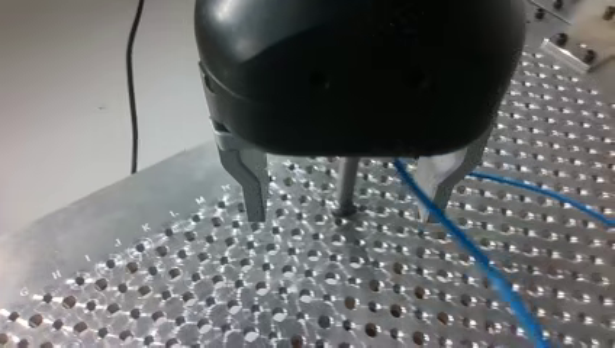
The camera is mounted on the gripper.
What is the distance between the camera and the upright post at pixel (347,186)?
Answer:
289mm.
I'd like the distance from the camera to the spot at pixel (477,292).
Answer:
279mm.
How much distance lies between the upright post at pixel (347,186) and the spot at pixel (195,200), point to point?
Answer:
111mm.
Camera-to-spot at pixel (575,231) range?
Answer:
305mm.
